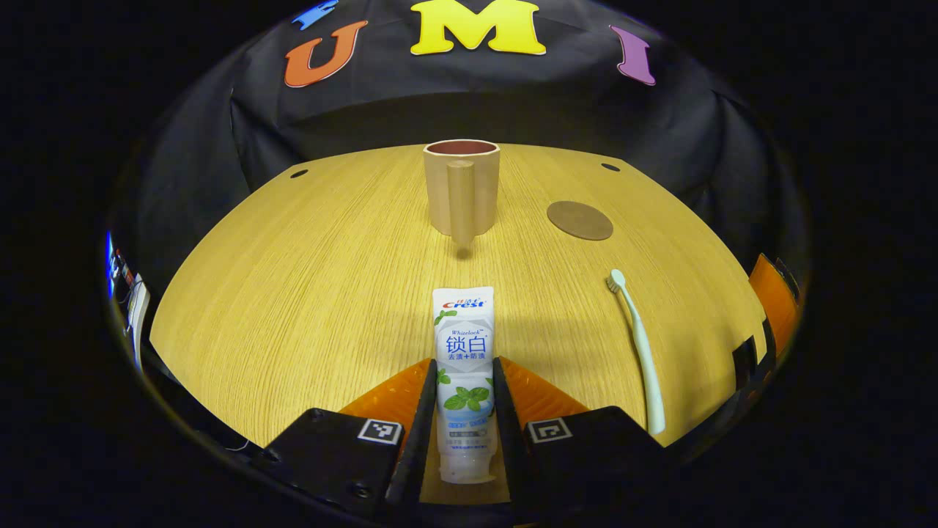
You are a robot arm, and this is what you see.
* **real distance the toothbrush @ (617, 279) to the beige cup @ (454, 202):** 18 centimetres.
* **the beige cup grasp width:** 7 centimetres.
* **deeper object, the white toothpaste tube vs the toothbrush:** The toothbrush.
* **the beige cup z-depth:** 19 centimetres.
